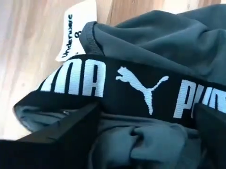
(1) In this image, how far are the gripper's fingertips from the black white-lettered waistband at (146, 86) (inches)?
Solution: Estimated at 0.8 in.
